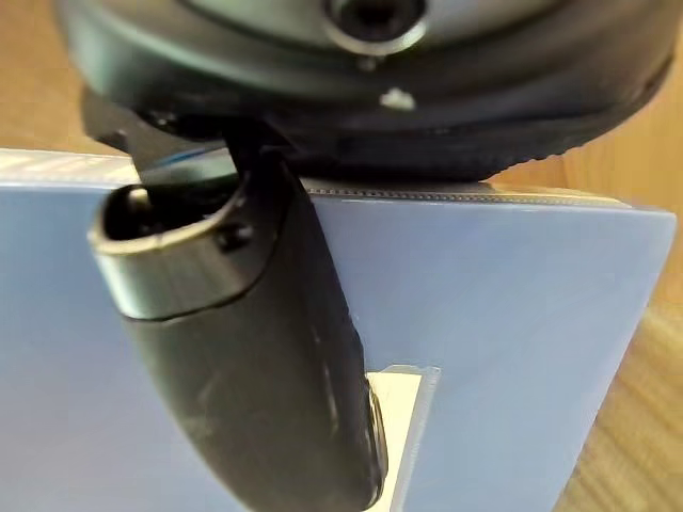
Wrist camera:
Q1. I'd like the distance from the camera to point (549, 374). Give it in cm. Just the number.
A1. 9.9

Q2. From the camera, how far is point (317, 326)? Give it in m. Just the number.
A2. 0.059

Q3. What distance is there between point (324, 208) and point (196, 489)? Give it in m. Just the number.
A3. 0.096

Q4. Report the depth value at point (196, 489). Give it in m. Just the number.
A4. 0.099

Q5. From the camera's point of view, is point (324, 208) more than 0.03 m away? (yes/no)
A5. yes

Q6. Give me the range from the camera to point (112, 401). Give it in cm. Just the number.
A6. 8.7

